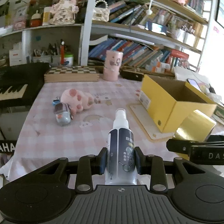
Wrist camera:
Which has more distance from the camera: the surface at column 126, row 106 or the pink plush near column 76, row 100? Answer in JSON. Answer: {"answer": "surface at column 126, row 106"}
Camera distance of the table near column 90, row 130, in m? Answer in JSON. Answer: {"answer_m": 0.354}
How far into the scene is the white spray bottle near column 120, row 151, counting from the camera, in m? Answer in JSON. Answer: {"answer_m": 0.126}
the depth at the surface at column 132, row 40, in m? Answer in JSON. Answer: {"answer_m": 0.779}
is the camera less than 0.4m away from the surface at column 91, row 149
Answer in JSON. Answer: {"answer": true}
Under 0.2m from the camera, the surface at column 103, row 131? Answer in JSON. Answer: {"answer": false}
